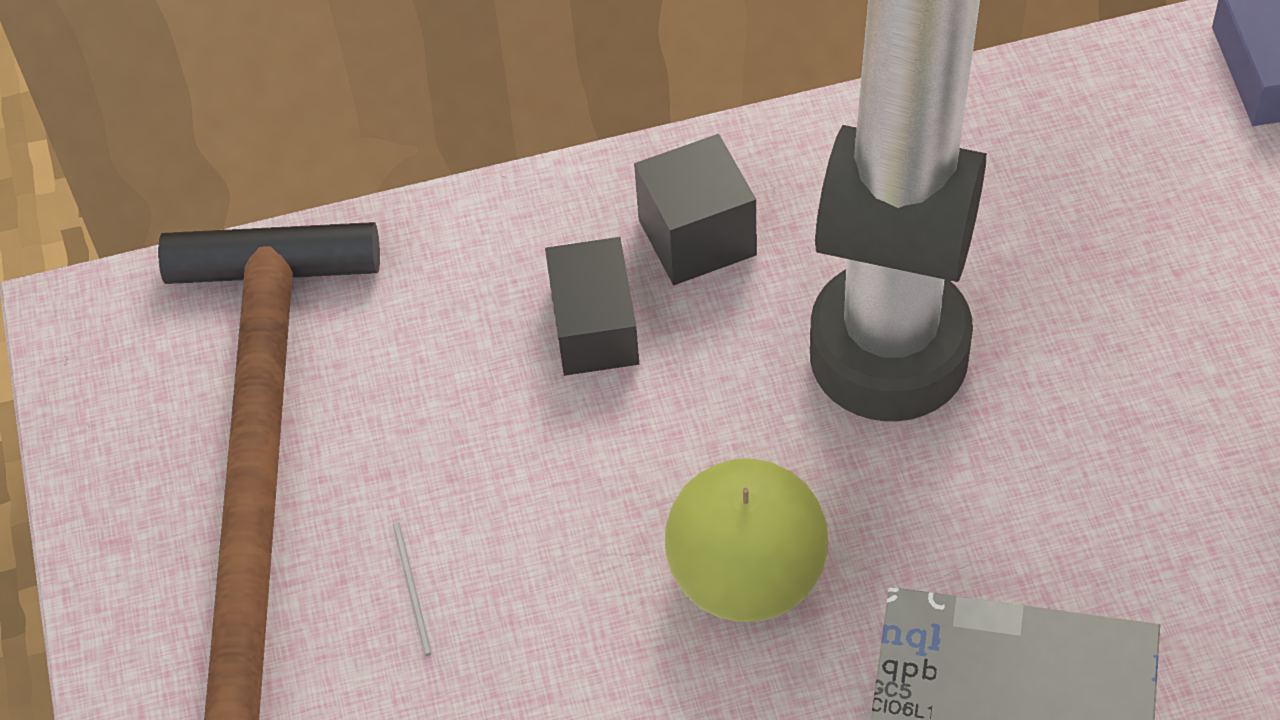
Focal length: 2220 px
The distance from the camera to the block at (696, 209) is 1109 millimetres.
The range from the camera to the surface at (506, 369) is 1118 millimetres.
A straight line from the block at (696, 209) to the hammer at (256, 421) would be 240 millimetres long.
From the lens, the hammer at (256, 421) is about 1077 millimetres away.
